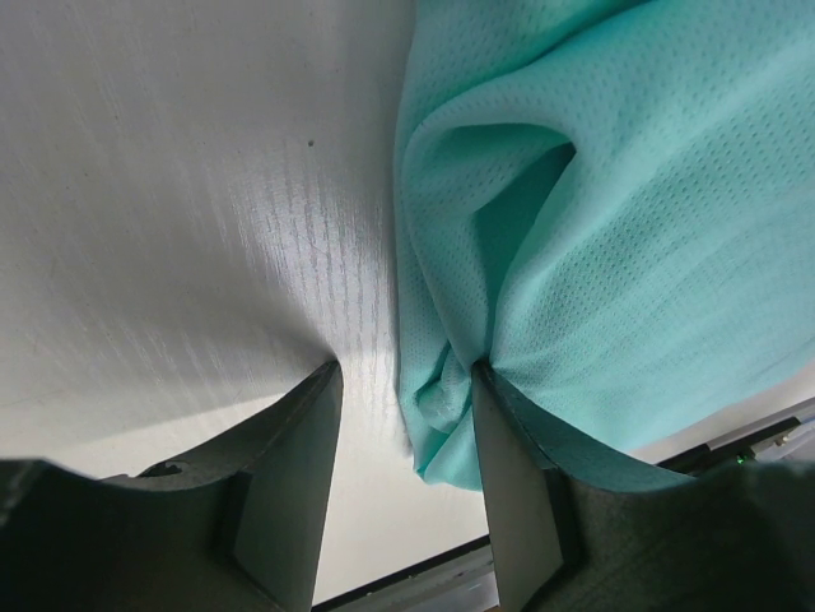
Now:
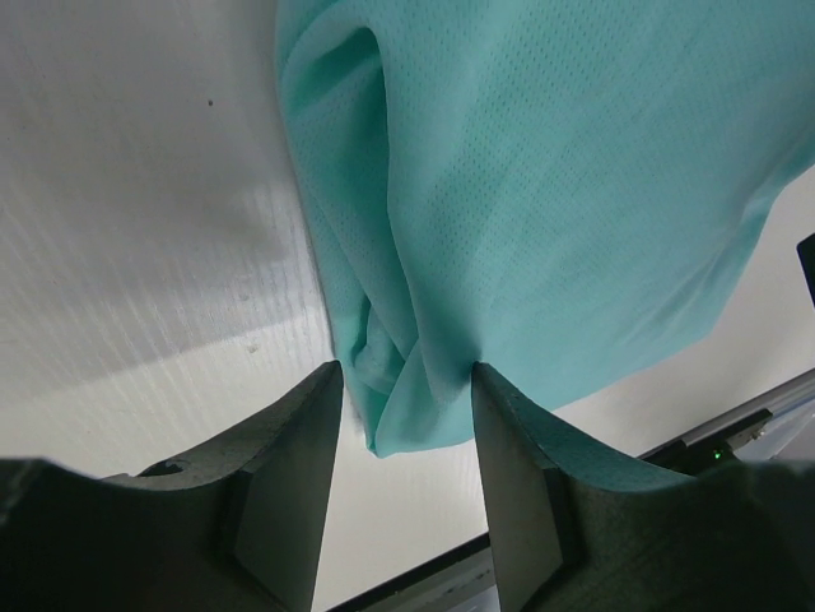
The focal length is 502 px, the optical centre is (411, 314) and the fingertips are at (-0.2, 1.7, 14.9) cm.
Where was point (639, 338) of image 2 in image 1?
[727, 395]
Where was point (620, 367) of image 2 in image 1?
[698, 415]
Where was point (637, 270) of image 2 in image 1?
[757, 344]
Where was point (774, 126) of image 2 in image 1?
out of view
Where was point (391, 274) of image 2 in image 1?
[485, 332]
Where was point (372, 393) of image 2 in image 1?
[434, 432]
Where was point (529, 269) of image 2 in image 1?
[643, 348]
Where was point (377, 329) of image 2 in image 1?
[459, 379]
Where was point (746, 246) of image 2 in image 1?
out of view
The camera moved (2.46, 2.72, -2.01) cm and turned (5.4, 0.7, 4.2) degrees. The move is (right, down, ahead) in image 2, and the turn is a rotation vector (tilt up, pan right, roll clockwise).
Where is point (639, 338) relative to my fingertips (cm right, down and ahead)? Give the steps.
Same point in image 1: (727, 395)
Lens distortion: small
Corrected for the turn = (727, 395) rotated by (-5.4, -0.7, -4.2) degrees = (731, 420)
Shift in x = 731 − 639 = 92 px
Pixels from centre = 731 − 411 = 320 px
Depth = (focal length × move right − pixels from centre × move ahead) / shift = (502 × 2.46 − 320 × (-2.01)) / 92 = (1234.92 − (-643.2)) / 92 = 1878.12 / 92 = 20.4 cm
Right of the camera = (x − centre x) × depth / focal length = (639 − 411) × 20.4 / 502 = 9.3 cm
Down from the camera = (y − centre y) × depth / focal length = (338 − 314) × 20.4 / 502 = 1.0 cm
Offset = (right, down, depth) − fingertips = (9.3, 1.0, 20.4) − (-0.2, 1.7, 14.9) = (9.5, -0.7, 5.5) cm
Would closing now pinch that exact spot? no
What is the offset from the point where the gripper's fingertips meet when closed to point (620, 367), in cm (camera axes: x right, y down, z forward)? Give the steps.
Same point in image 1: (698, 415)
Lens distortion: small
Corrected for the turn = (698, 415) rotated by (-5.4, -0.7, -4.2) degrees = (704, 443)
Shift in x = 704 − 620 = 84 px
Pixels from centre = 704 − 411 = 293 px
Depth = (focal length × move right − pixels from centre × move ahead) / shift = (502 × 2.46 − 293 × (-2.01)) / 84 = (1234.92 − (-588.93)) / 84 = 1823.85 / 84 = 21.7 cm
Right of the camera = (x − centre x) × depth / focal length = (620 − 411) × 21.7 / 502 = 9.0 cm
Down from the camera = (y − centre y) × depth / focal length = (367 − 314) × 21.7 / 502 = 2.3 cm
Offset = (right, down, depth) − fingertips = (9.0, 2.3, 21.7) − (-0.2, 1.7, 14.9) = (9.2, 0.6, 6.8) cm
Would closing now pinch that exact spot? no
